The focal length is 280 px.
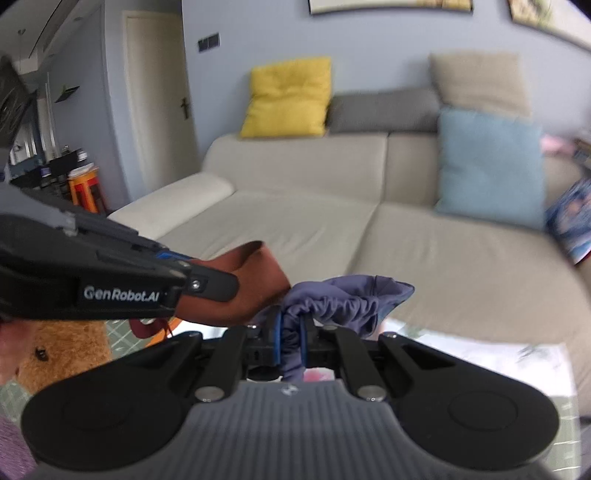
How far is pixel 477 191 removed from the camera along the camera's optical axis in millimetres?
744

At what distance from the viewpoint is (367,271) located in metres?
0.628

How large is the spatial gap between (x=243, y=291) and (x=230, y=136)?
1.349 metres

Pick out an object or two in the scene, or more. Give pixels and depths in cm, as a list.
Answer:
- purple cloth (351,299): 15.7 cm

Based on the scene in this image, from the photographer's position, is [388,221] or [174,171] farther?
[174,171]

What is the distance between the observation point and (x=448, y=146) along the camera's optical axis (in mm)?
811

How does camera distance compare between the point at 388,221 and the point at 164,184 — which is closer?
the point at 388,221

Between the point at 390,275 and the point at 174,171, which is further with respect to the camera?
the point at 174,171

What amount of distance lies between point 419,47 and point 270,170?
2.946 ft

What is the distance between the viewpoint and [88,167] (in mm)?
2145

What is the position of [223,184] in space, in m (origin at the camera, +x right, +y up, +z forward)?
(-0.338, 0.322, 1.322)

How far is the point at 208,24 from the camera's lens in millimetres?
1184

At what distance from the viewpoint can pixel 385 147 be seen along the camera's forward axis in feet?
3.299

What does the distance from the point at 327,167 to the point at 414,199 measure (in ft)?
1.251

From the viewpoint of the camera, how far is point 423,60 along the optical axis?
2.896ft

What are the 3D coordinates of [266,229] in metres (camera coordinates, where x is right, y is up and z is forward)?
(-0.082, 0.064, 0.881)

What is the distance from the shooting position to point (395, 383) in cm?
7.3

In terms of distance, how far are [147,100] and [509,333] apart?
9.773ft
